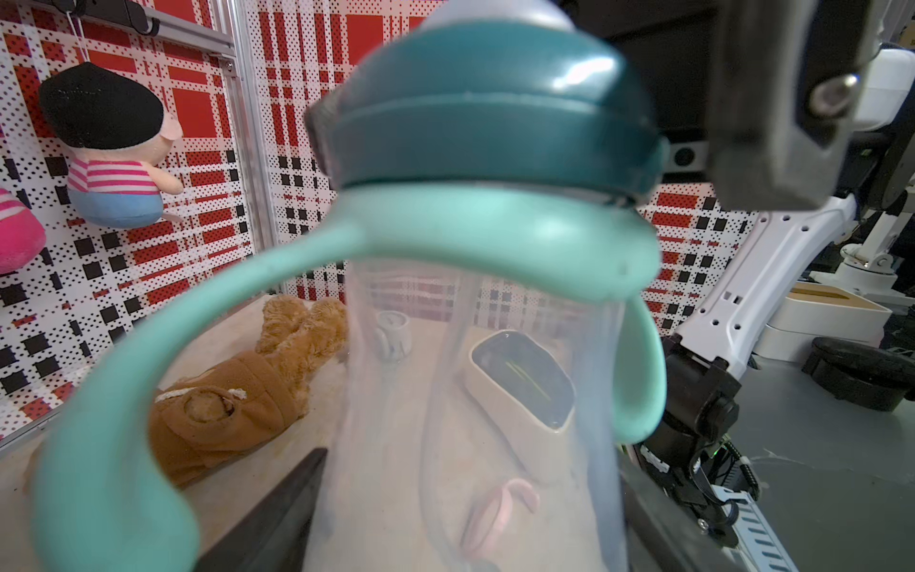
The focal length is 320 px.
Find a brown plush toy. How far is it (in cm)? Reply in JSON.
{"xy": [227, 410], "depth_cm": 30.0}
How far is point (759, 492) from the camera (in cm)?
37.7
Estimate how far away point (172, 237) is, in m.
0.563
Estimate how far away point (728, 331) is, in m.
0.332
